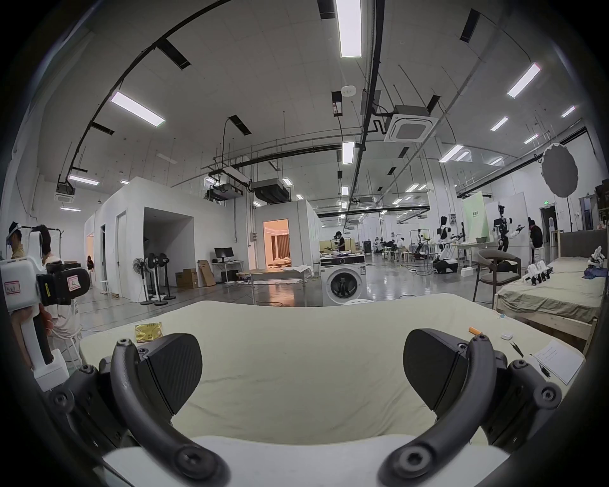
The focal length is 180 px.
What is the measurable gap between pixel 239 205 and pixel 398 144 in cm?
758.5

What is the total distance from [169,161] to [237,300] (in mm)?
7116

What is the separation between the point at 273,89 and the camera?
3.742 metres

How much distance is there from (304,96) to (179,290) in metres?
7.034

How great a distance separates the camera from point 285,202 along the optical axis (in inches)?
303.14

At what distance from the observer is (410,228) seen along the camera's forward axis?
25.811 ft

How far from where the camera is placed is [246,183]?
632.6 centimetres

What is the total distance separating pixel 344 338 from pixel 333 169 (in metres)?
9.248

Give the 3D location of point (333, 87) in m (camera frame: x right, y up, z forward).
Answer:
(0.803, 4.437, 3.786)

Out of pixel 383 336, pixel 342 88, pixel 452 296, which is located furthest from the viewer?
pixel 342 88

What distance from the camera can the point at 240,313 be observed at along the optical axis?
1.113 metres

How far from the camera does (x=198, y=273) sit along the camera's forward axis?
5.275m

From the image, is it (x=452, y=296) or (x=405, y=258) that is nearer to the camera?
(x=452, y=296)

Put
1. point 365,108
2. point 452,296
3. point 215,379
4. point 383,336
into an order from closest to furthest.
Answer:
point 215,379, point 383,336, point 452,296, point 365,108

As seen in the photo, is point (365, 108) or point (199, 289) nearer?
point (365, 108)

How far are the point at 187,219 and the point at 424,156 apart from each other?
31.620ft

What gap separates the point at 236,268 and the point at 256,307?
6254 millimetres

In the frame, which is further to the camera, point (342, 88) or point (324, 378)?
point (342, 88)

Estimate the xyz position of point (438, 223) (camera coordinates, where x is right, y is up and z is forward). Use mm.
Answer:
(5304, 829, 5837)

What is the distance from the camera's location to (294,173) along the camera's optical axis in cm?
908.1

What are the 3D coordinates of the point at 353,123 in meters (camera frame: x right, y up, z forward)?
(1.756, 4.382, 5.448)

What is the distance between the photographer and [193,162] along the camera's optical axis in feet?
22.051

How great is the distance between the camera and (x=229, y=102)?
3.951m
